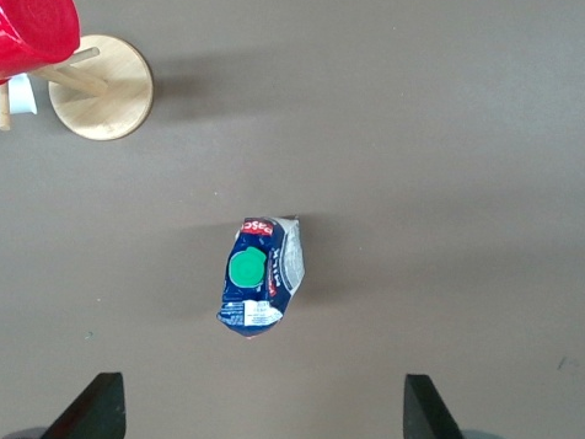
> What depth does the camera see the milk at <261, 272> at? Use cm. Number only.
42.1
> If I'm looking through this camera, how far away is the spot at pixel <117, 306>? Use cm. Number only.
62.2
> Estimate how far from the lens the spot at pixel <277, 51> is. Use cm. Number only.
57.7
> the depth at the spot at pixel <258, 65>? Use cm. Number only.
58.0
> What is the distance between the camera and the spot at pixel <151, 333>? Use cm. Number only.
62.6
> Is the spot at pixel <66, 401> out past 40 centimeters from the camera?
yep
